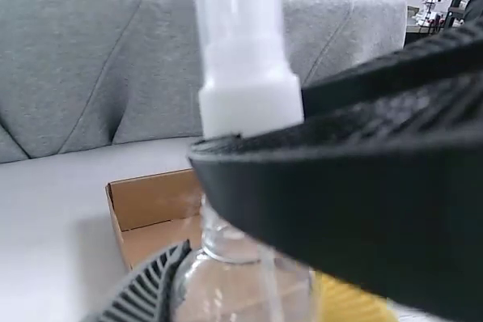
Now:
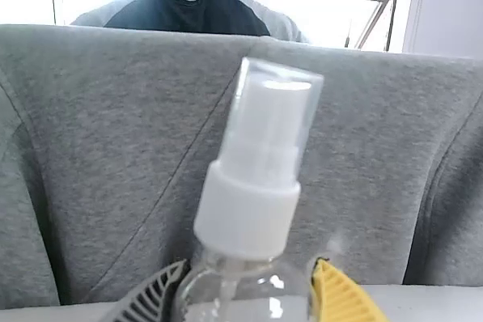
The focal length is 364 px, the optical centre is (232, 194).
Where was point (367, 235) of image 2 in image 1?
hidden
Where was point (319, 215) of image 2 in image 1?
hidden
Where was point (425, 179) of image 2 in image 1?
hidden
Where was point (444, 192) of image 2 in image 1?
hidden
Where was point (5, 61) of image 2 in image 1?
out of view
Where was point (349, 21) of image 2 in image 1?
out of view
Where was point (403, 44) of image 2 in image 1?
out of view
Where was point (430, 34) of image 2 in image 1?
out of view
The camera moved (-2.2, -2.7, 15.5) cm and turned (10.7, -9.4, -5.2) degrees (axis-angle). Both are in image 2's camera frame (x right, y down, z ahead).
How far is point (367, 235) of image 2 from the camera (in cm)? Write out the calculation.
Match in image 1: hidden, so can't triangulate
Estimated depth ≈ 30.4 cm
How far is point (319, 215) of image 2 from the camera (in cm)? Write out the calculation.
Match in image 1: hidden, so can't triangulate
Estimated depth ≈ 29.0 cm
